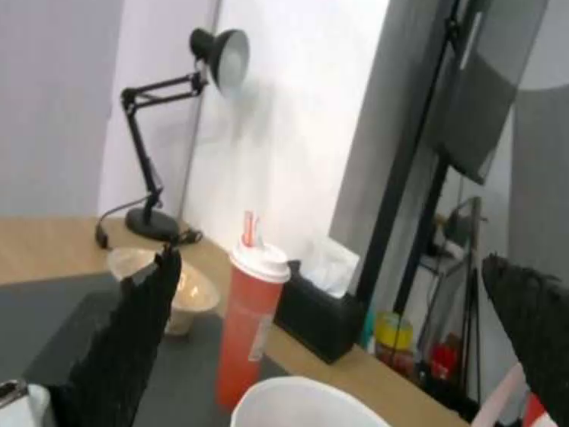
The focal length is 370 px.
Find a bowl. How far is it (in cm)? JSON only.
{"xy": [197, 295], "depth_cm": 70.6}
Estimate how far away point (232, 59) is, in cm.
90.2
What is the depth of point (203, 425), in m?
0.52
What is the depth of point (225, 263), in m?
1.06
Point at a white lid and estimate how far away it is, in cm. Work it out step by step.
Location: (263, 261)
Opposite edges: (231, 252), (289, 269)
Size in pixels = sqrt((289 - 231)^2 + (269 - 252)^2) = 60 px
Physical size ≈ 8.4 cm
Distance = focal length * physical size / size in pixels = 370 * 8.4 / 60 = 51.8 cm
